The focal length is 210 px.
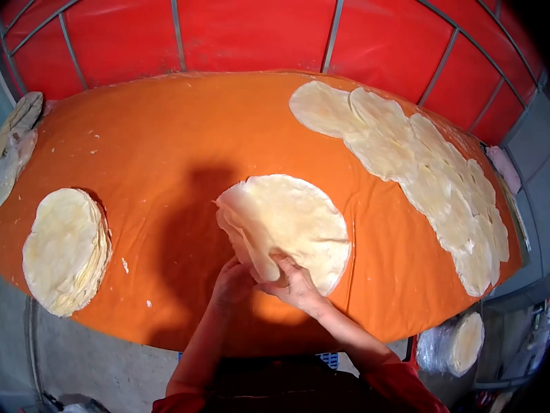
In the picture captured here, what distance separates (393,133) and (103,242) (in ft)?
3.994

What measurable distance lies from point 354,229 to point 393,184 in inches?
10.83

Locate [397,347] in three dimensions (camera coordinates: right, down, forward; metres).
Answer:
(0.982, 1.077, 1.162)

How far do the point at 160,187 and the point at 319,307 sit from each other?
526 millimetres

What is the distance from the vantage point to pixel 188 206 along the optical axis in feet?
1.786

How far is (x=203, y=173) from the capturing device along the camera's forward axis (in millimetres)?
601

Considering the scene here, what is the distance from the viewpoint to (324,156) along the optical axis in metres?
0.694

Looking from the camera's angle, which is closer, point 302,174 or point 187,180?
point 187,180

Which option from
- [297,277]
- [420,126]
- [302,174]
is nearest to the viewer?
[297,277]

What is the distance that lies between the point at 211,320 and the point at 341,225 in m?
0.415

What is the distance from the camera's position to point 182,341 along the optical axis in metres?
0.371

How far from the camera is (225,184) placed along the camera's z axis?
592mm

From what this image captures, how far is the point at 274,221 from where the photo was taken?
55.7cm

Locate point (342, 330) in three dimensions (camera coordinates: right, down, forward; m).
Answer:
(0.126, 0.220, 0.319)

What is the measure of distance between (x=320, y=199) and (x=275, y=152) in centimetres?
21.1

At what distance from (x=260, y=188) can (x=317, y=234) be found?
0.668 ft

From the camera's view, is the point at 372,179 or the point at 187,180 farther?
the point at 372,179

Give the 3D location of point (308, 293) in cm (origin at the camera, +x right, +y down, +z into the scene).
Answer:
(6.2, 15.6, 35.4)

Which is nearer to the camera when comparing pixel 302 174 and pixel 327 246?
pixel 327 246

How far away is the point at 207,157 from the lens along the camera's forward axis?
630 millimetres

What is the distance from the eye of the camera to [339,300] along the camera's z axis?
47.7 centimetres

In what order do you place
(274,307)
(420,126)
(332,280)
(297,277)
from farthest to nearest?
(420,126), (332,280), (274,307), (297,277)

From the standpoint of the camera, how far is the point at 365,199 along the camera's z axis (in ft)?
2.088
